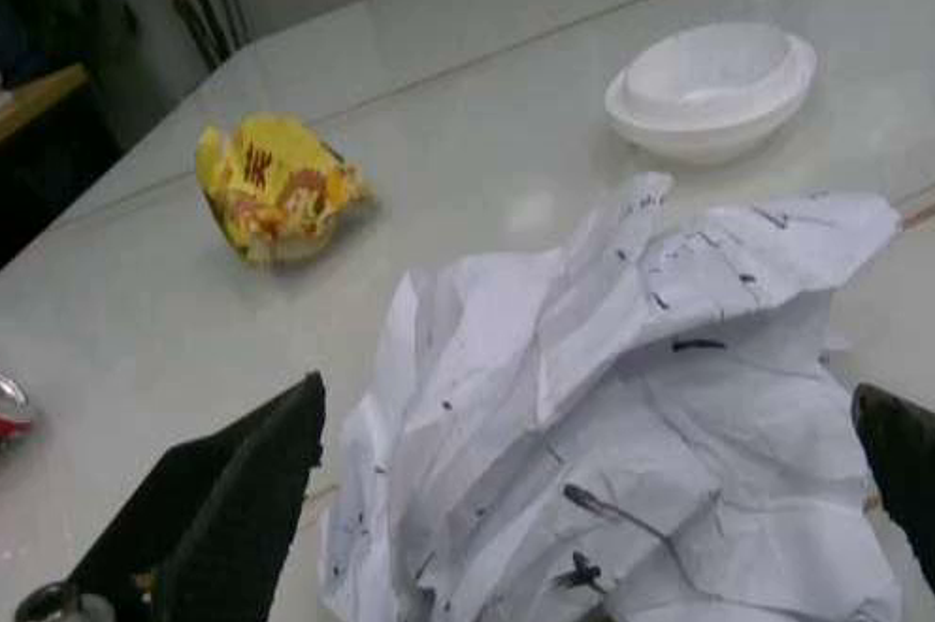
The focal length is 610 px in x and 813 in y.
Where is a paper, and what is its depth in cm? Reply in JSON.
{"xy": [630, 368], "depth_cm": 12.6}
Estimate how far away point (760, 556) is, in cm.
13.4
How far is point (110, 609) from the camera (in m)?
0.07
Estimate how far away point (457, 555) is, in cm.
12.0
